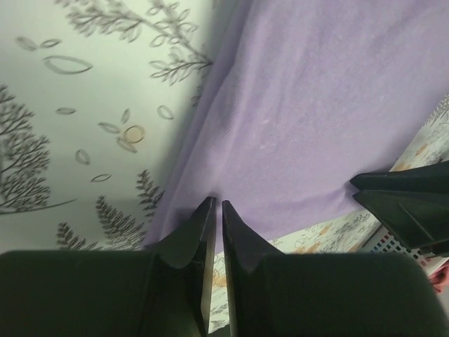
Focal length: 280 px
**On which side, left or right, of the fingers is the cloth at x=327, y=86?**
Right.

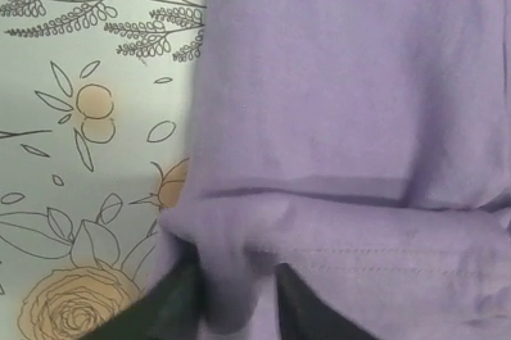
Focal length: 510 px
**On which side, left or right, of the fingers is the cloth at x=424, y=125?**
Right.

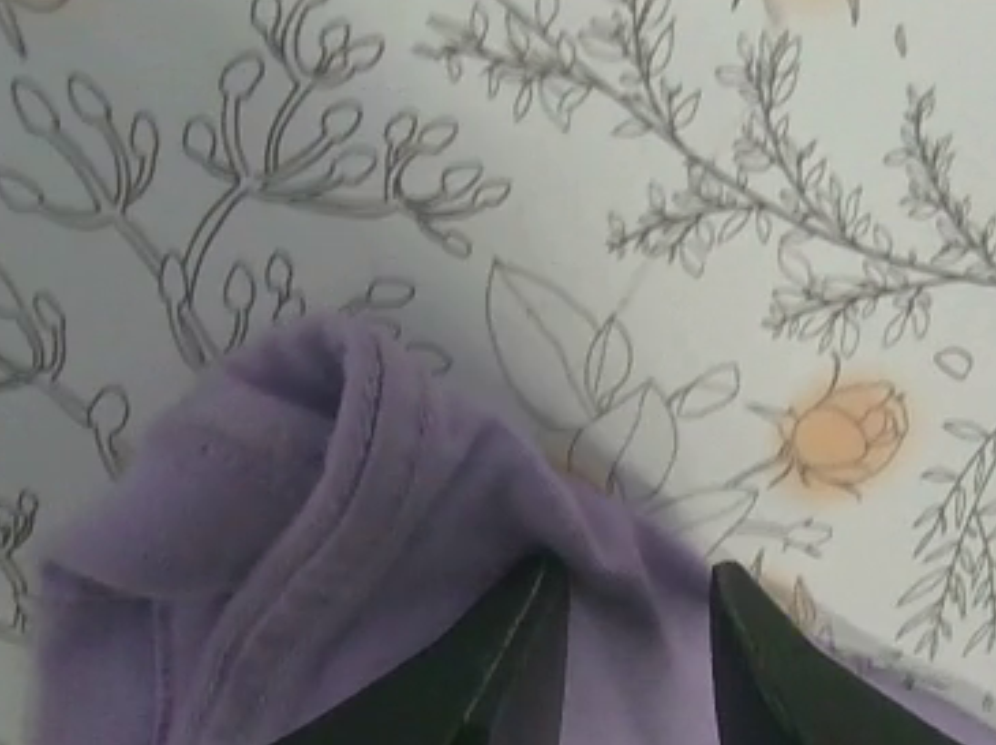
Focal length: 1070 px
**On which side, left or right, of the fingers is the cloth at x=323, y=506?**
Left.

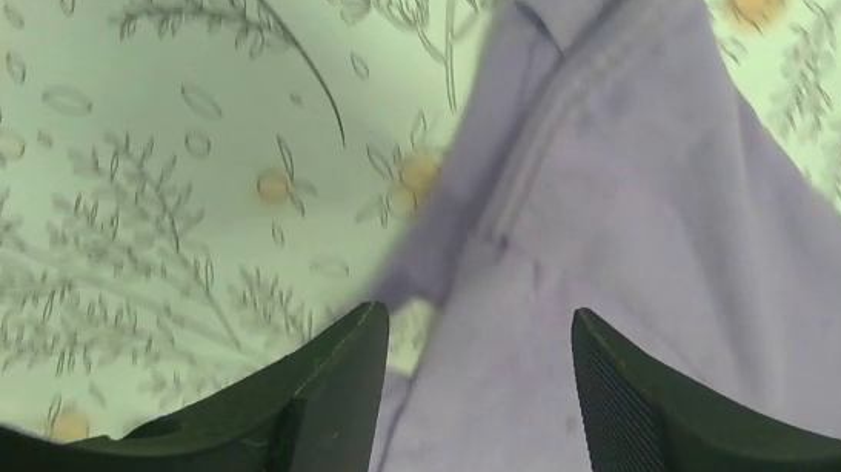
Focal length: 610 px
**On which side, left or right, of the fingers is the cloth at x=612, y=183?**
Right.

